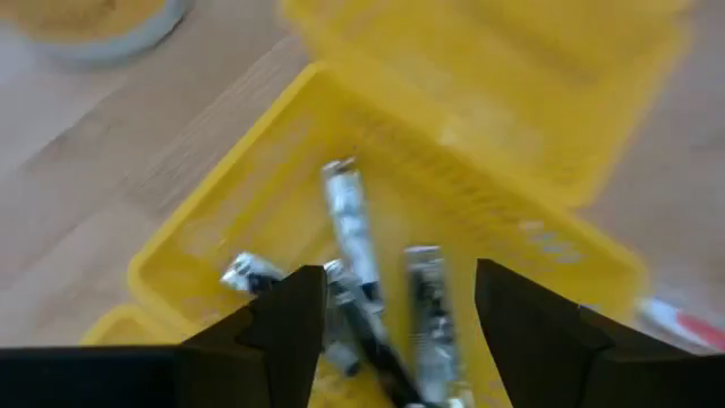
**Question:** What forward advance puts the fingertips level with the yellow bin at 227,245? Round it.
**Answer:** 5 cm

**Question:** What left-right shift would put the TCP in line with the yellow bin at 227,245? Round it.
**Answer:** 7 cm to the left

